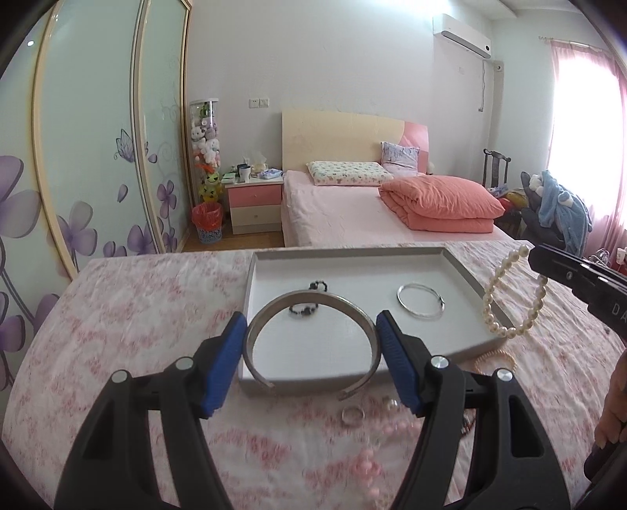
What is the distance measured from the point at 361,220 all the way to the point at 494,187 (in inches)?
78.87

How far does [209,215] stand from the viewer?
1757 millimetres

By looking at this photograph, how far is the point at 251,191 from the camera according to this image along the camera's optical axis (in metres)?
1.842

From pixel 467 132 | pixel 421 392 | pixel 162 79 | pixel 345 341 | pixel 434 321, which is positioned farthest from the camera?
pixel 467 132

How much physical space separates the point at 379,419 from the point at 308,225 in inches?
42.99

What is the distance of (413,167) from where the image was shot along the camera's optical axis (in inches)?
82.64

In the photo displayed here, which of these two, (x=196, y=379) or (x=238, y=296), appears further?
(x=238, y=296)

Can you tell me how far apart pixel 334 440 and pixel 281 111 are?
224.1 cm

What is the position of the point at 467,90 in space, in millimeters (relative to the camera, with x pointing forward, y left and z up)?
(1884, -1834, 1961)

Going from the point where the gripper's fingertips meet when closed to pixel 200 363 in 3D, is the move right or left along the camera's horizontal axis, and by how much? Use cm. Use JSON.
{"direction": "left", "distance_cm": 4.0}

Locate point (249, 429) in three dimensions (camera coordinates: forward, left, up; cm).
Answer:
(16.7, 5.5, -15.3)

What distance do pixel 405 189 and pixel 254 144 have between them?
1411 mm

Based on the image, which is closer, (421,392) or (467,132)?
(421,392)

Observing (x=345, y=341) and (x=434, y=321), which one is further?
(x=434, y=321)

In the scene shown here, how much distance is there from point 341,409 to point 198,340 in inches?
6.91

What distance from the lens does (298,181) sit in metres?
1.843

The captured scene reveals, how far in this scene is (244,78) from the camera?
63.77 inches

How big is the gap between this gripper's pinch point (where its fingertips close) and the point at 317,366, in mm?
127

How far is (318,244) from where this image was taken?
1065mm

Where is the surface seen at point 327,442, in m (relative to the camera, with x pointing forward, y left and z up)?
(0.161, -0.013, -0.159)

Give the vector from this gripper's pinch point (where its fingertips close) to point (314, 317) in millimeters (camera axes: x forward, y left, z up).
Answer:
(158, -3, -40)

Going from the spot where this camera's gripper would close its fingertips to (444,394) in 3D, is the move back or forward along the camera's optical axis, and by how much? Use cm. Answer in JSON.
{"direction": "back", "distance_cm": 7.5}

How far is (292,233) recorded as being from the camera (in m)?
1.391

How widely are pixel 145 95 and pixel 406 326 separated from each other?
171.8 centimetres

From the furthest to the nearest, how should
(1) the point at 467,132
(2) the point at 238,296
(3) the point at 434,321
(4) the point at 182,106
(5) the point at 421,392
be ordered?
1. (1) the point at 467,132
2. (4) the point at 182,106
3. (2) the point at 238,296
4. (3) the point at 434,321
5. (5) the point at 421,392

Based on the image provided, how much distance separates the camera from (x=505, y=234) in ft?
4.177

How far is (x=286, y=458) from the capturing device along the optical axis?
0.479ft
